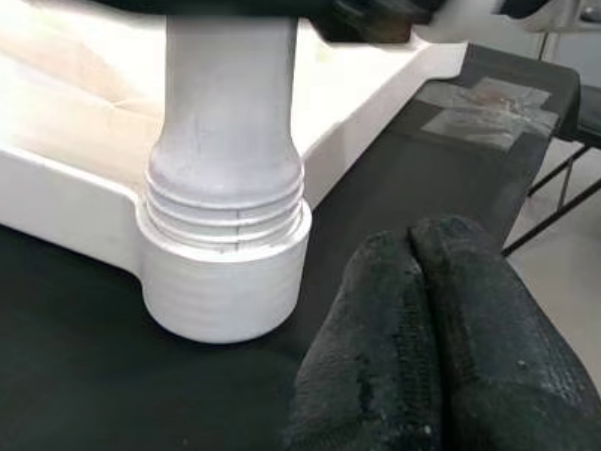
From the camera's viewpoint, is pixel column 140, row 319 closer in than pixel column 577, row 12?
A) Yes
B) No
B
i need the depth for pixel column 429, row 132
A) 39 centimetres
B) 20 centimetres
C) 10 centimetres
A
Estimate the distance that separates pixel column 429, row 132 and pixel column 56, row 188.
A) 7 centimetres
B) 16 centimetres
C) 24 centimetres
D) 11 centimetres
C
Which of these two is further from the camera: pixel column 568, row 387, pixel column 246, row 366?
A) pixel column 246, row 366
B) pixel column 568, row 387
A
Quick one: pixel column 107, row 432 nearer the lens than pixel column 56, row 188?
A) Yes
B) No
A
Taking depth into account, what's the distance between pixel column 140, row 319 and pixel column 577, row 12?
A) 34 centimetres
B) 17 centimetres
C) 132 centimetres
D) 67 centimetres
B
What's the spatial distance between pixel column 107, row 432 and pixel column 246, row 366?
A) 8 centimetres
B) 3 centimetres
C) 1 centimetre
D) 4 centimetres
D
